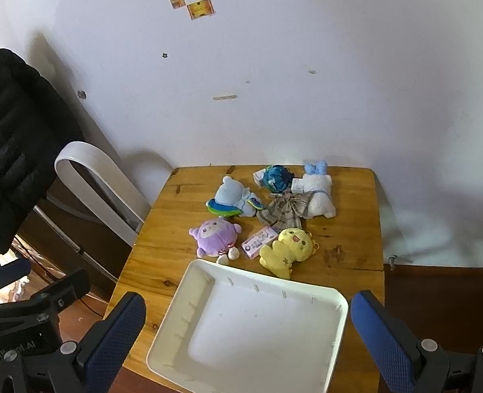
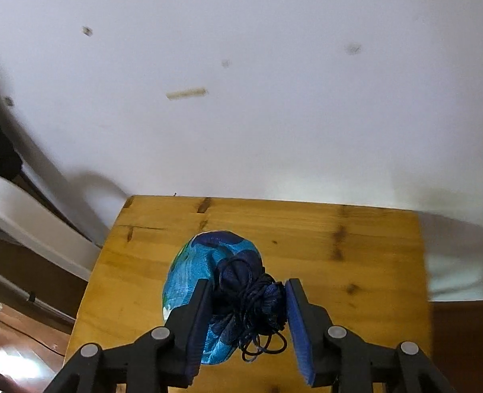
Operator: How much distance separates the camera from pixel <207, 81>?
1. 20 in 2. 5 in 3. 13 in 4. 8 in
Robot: 3.
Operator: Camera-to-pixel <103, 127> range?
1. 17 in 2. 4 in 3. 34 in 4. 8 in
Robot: 1.
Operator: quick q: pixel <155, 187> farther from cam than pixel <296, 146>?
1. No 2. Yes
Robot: 2.
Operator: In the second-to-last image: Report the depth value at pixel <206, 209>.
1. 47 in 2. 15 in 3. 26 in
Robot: 3.
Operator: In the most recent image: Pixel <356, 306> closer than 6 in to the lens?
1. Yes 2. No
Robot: 2.
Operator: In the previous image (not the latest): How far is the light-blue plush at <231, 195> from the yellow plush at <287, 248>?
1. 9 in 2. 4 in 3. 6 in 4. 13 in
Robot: 1.
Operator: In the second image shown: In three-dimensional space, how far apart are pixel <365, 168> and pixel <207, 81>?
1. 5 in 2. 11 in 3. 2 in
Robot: 2.
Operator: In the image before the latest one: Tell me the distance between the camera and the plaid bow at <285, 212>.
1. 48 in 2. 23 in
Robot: 2.
